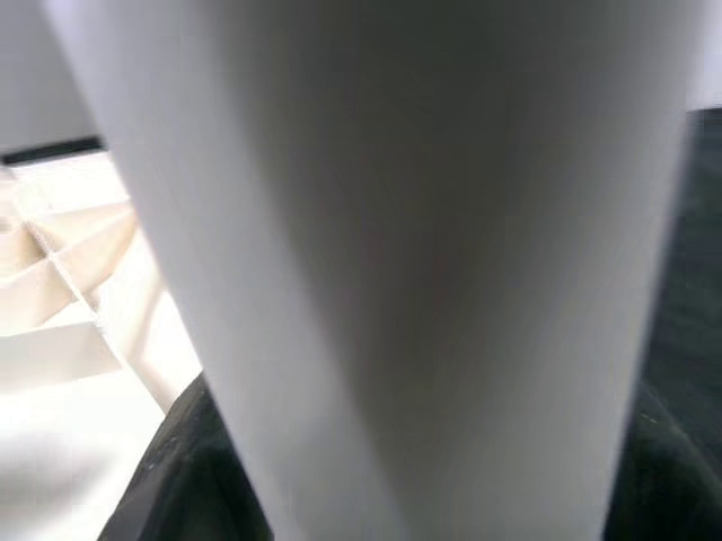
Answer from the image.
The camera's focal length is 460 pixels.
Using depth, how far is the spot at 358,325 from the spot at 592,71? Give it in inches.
1.2 in

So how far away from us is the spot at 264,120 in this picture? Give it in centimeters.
4.0 cm

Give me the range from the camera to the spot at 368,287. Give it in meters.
0.044 m

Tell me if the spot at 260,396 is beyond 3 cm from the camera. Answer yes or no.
yes

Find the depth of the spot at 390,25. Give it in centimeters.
3.7 cm

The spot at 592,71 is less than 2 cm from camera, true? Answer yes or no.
no

